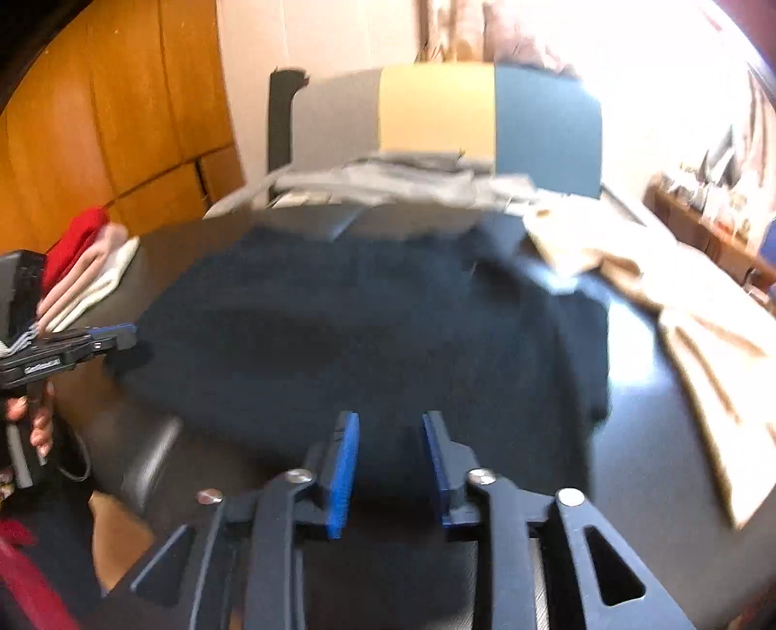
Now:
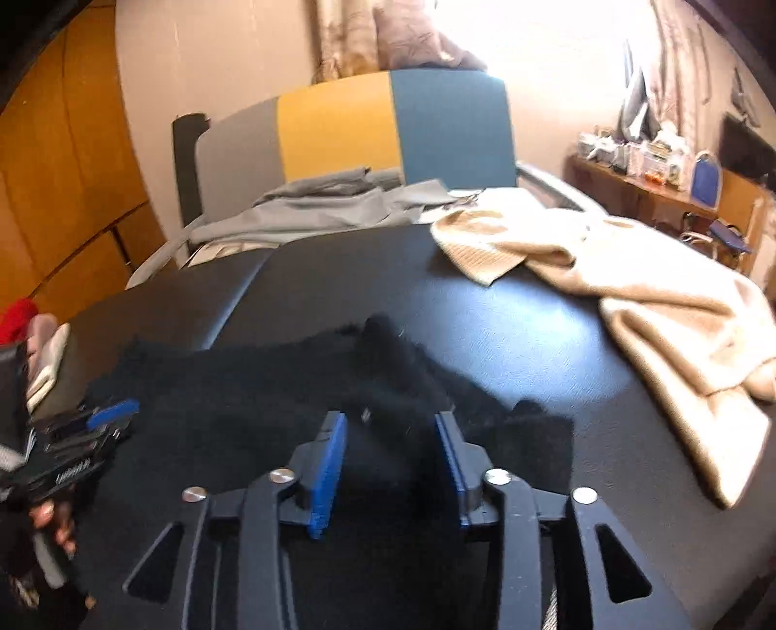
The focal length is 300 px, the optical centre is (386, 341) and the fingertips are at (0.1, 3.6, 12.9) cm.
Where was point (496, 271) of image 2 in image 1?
[575, 269]
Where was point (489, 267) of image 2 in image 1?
[570, 264]
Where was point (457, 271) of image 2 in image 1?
[540, 261]
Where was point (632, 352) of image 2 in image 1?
[678, 362]
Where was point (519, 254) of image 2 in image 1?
[596, 260]
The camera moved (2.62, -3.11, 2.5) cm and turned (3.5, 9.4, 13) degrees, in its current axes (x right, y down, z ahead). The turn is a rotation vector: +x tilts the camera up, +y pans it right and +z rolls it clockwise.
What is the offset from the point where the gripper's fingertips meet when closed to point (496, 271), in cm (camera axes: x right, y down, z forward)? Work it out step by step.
Match in image 1: (575, 269)
Lens distortion: too large to triangulate
Depth by eye ≈ 30.3 cm
Right of the camera ≈ 11.9 cm
Down from the camera ≈ -7.6 cm
Offset = (right, down, depth) − fingertips = (11.9, -7.6, 30.3) − (0.1, 3.6, 12.9) = (11.8, -11.2, 17.4) cm
If I closed now, would that point be between the fingertips? no
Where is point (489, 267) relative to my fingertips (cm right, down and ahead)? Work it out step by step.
Match in image 1: (570, 264)
Lens distortion: too large to triangulate
Depth by eye ≈ 30.6 cm
Right of the camera ≈ 11.2 cm
Down from the camera ≈ -8.1 cm
Offset = (right, down, depth) − fingertips = (11.2, -8.1, 30.6) − (0.1, 3.6, 12.9) = (11.1, -11.7, 17.7) cm
If I closed now, would that point be between the fingertips? no
